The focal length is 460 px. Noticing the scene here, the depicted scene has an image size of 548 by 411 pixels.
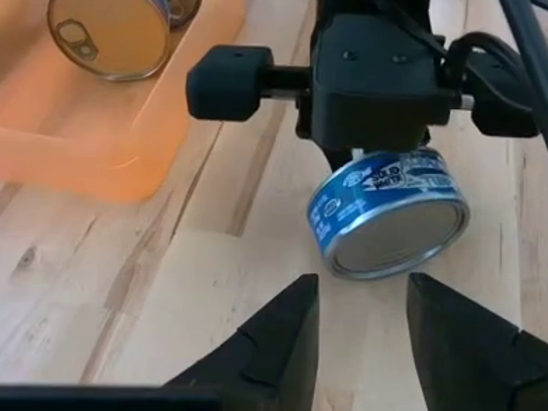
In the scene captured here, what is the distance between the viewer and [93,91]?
1.273 feet

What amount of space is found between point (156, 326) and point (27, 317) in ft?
0.250

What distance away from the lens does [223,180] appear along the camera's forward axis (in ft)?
1.068

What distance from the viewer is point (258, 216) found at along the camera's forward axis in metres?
0.306

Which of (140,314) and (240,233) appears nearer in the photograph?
(140,314)

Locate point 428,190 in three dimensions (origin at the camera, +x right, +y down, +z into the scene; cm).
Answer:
(7.3, -0.7, 20.8)

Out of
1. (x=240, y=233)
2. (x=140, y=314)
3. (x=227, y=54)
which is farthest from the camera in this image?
(x=240, y=233)

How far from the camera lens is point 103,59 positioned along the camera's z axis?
37.8 centimetres

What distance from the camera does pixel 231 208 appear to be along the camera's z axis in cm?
31.1

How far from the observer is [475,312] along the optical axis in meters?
0.079

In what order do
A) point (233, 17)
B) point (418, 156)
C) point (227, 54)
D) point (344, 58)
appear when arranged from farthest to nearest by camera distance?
1. point (233, 17)
2. point (227, 54)
3. point (418, 156)
4. point (344, 58)

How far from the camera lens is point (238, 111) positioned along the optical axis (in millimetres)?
241

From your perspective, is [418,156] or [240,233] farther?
[240,233]

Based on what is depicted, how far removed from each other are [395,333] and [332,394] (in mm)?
50

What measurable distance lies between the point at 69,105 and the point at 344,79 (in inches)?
10.91

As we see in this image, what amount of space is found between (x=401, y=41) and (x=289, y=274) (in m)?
0.150

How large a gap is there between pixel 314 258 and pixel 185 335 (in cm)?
8.8

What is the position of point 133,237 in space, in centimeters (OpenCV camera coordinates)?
(-8.9, 2.1, 30.4)

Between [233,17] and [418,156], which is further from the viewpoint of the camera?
[233,17]

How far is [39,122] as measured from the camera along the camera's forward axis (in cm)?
37.1

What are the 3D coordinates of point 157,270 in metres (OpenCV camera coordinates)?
(-0.071, 0.040, 0.289)

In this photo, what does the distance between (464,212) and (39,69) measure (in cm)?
36.7

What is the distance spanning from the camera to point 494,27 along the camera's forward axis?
409 millimetres
